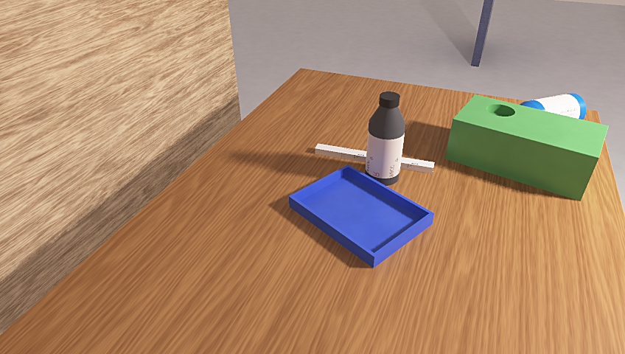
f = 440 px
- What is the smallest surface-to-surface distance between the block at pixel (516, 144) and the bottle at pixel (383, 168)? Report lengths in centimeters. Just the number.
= 9.9
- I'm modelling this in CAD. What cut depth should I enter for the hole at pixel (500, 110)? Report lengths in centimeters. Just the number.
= 1.7
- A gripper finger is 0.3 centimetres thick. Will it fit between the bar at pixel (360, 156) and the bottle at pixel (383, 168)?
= yes
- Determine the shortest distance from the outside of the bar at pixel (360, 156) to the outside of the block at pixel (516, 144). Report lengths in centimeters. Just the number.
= 3.9
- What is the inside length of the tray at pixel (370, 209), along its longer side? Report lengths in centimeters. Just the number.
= 15.9
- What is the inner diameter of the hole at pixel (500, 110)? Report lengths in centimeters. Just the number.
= 4.6
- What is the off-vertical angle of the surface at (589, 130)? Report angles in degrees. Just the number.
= 90
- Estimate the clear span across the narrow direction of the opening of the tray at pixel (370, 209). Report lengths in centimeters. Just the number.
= 11.6
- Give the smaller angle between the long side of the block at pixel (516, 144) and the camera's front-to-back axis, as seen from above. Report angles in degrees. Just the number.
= 55
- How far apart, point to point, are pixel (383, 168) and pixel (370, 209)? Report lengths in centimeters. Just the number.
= 7.6
